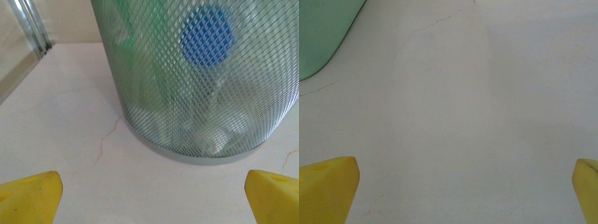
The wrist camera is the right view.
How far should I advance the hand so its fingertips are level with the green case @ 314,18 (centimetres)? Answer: about 18.6 centimetres
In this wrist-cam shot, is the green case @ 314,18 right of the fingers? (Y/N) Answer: N
